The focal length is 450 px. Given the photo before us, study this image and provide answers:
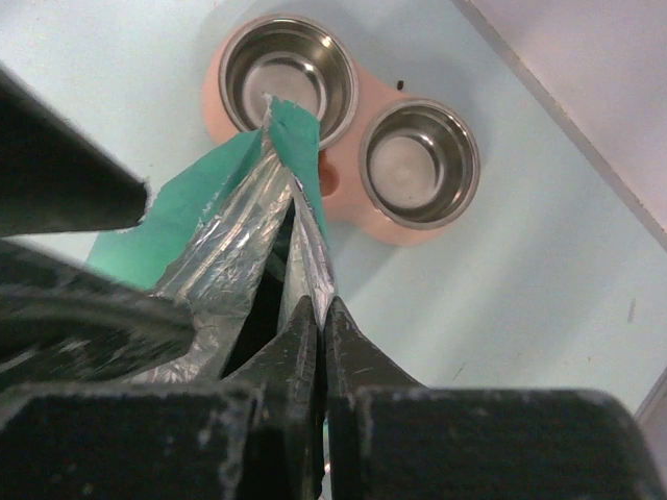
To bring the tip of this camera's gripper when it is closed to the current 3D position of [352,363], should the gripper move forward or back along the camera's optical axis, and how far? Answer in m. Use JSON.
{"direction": "back", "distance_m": 0.060}

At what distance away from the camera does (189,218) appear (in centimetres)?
21.8

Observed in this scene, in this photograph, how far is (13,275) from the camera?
6.2cm

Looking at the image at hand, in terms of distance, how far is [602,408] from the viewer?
0.034 metres

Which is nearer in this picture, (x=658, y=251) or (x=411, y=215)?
(x=411, y=215)

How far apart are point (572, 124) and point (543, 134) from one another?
0.048m

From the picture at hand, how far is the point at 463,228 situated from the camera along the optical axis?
1.744 ft

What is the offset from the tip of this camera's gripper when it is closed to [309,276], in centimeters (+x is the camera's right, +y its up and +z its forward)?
(-0.3, 1.1, -2.2)

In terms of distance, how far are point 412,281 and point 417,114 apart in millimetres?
184

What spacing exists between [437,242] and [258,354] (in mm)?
450

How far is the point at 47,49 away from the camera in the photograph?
1.352 ft

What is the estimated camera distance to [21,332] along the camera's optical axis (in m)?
0.069

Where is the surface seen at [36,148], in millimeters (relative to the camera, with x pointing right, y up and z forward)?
(-65, 22, 96)

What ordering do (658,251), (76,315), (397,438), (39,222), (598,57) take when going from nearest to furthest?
(397,438) < (76,315) < (39,222) < (598,57) < (658,251)

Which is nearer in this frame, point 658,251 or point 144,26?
point 144,26

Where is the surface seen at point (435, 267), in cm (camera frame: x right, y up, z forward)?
(11.7, -2.0, 52.2)

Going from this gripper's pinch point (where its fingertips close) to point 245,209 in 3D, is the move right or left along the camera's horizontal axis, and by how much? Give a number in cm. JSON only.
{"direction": "left", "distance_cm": 2.6}

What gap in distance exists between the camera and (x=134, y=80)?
433 mm

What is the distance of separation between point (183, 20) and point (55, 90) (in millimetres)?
141

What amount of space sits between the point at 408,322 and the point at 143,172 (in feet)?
1.063

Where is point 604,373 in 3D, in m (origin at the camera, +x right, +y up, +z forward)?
(0.355, -0.162, 0.590)

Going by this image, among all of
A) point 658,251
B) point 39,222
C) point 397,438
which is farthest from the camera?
point 658,251

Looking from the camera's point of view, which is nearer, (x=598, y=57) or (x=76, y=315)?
(x=76, y=315)

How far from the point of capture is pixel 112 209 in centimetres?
12.0

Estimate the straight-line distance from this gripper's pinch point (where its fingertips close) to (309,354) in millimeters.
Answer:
55

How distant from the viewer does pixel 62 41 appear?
41.5 centimetres

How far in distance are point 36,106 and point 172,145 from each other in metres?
0.371
